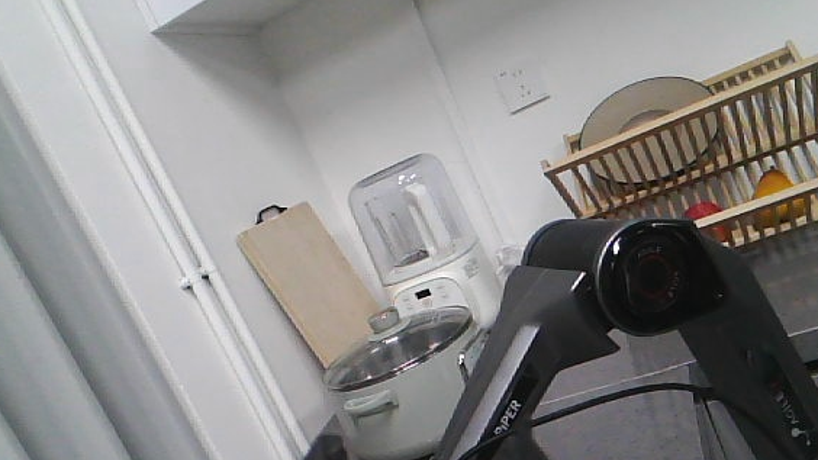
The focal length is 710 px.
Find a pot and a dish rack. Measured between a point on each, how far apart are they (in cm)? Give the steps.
Pot: pixel (401, 385), depth ≈ 90.6 cm
Dish rack: pixel (727, 154), depth ≈ 114.5 cm
Gap in the image plane ≈ 61.1 cm
Depth gap = 114.5 - 90.6 = 23.9 cm
Straight-line distance = sqrt(gap in the image plane^2 + depth gap^2) = sqrt(61.1^2 + 23.9^2) = 65.6 cm
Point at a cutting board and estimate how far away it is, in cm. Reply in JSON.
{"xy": [308, 274], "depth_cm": 128.1}
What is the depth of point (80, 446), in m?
0.81
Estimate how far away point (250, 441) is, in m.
1.05
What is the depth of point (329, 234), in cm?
141.8
